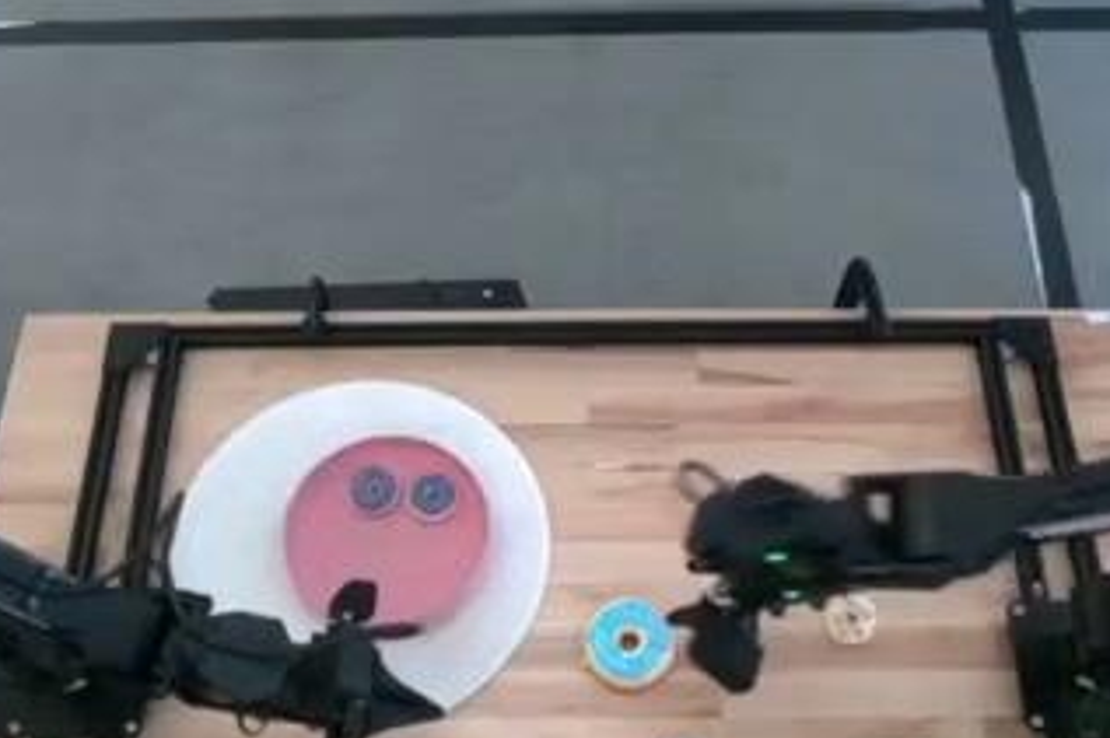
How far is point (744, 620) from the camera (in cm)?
87.7
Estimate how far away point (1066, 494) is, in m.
0.72
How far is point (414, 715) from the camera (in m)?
0.91
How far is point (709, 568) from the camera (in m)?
0.84
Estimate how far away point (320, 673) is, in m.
0.84
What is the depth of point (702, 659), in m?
0.85
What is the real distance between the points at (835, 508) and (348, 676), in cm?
37.3
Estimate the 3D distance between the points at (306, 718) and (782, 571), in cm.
38.7
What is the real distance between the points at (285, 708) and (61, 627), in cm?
17.5
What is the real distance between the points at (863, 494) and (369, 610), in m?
0.40
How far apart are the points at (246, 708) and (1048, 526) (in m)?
0.59
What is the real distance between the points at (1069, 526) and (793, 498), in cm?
17.7
